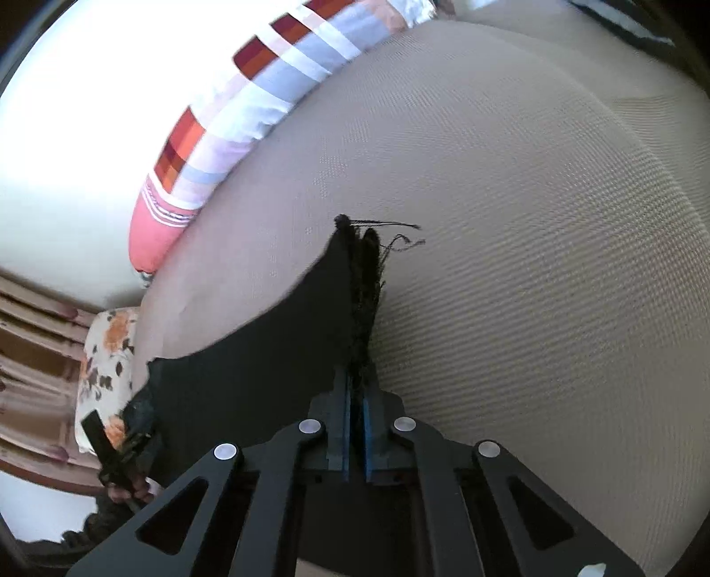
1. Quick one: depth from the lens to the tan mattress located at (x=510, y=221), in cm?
11.4
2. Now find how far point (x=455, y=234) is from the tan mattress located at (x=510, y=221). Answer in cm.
3.0
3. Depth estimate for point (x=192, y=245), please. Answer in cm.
45.1
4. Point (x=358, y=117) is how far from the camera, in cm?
22.4
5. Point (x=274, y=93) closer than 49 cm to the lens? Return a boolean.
true
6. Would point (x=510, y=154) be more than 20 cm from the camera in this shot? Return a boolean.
false
